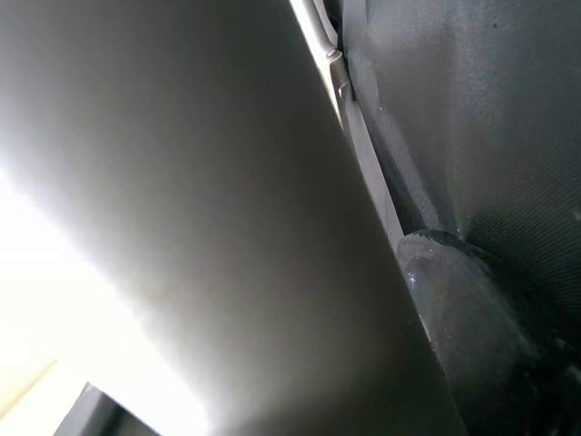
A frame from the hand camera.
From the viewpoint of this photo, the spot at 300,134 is 2.0 inches away.
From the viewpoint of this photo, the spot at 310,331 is 2.2 inches away.
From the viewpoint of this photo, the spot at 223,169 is 1.8 inches away.
